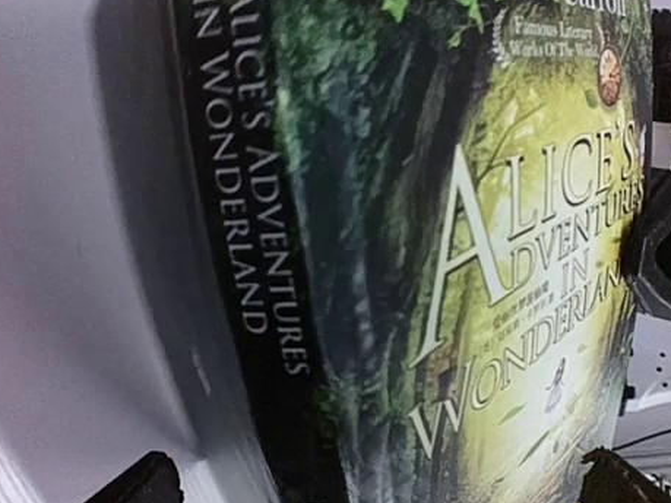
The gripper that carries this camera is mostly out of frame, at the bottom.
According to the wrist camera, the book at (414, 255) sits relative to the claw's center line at five centimetres up.
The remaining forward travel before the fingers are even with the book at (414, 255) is one centimetre.
